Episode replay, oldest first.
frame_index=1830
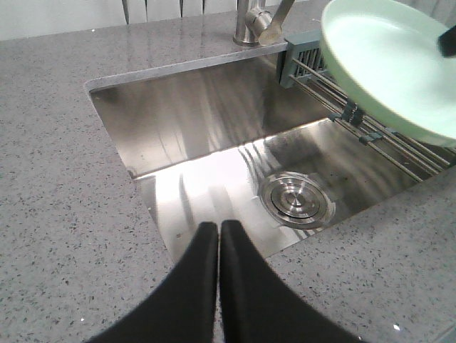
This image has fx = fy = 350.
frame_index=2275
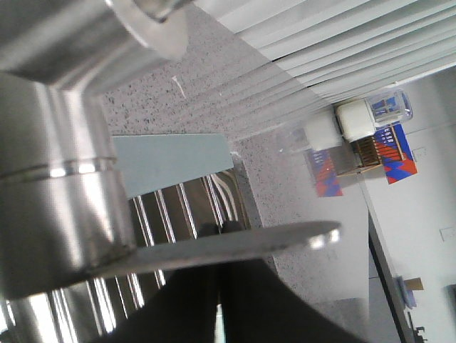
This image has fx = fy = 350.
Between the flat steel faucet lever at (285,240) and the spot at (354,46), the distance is 74 cm.
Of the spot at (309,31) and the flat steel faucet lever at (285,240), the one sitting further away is the spot at (309,31).
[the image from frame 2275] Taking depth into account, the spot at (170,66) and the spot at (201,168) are 9 cm apart.
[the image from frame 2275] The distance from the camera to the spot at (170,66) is 31 cm.
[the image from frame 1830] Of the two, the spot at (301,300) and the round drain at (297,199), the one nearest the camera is the spot at (301,300).
